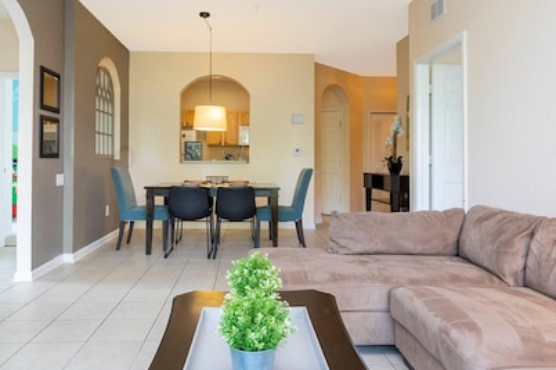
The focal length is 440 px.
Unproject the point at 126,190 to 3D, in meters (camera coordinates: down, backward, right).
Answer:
(0.06, -5.13, -1.78)

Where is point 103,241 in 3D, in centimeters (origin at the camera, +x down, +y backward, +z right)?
(70, -544, -218)

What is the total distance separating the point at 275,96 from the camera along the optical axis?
669cm

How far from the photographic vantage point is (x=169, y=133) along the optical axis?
6583mm

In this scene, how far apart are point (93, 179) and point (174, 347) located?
4.10 metres

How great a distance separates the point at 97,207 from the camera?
5.25 meters

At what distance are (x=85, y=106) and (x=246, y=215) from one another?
2.14m

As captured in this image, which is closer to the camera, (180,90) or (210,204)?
(210,204)

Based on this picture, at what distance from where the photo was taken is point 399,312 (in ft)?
7.28

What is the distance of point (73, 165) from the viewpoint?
4.43 m

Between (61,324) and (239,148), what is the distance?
6.50 m

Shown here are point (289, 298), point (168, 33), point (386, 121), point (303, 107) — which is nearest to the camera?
point (289, 298)

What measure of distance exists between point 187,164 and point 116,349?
175 inches

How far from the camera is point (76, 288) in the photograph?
11.7 ft

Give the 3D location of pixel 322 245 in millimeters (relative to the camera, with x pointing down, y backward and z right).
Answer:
(725, -5454, 530)

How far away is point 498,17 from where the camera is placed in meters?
3.06

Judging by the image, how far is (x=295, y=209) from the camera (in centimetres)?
530

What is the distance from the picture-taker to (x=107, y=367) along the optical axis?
2.25 metres

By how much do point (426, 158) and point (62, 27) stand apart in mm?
3876

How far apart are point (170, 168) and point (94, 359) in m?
4.50

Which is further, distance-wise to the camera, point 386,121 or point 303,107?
point 386,121

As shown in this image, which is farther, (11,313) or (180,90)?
(180,90)

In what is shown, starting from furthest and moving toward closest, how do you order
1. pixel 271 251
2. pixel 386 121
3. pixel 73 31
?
pixel 386 121, pixel 73 31, pixel 271 251
